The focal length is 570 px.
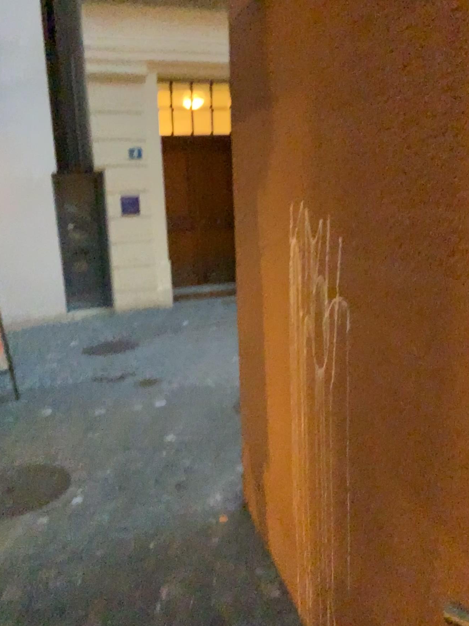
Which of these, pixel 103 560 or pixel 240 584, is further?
pixel 103 560

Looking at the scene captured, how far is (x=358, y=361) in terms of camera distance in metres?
1.59

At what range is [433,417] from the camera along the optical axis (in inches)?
49.0

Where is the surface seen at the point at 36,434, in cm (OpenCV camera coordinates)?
(-152, 93, 440)

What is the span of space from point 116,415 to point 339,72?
367cm

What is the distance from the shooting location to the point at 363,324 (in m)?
1.54

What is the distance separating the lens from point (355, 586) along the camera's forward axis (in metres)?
1.75

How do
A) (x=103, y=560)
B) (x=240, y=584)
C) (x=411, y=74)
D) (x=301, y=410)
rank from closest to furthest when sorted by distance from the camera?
(x=411, y=74)
(x=301, y=410)
(x=240, y=584)
(x=103, y=560)

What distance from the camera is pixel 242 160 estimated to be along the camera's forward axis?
2.50 metres

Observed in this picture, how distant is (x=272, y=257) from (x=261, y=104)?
0.60 metres

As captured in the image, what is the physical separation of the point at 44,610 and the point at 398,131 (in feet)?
7.71

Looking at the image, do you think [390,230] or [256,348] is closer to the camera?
[390,230]

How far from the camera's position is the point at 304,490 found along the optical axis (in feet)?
6.99

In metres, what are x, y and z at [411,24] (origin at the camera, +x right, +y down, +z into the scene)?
(0.37, -0.61, 1.19)

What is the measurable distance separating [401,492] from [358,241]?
25.3 inches

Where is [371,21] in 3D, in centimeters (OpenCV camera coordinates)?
(33, -70, 135)

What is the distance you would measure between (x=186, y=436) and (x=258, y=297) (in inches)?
77.8

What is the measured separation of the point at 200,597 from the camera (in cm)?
249

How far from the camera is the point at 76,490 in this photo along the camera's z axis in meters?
3.44

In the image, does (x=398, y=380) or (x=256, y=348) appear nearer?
(x=398, y=380)

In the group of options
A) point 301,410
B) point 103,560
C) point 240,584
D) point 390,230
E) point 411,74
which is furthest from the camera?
point 103,560

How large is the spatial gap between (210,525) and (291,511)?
83 cm

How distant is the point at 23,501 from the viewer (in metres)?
3.37
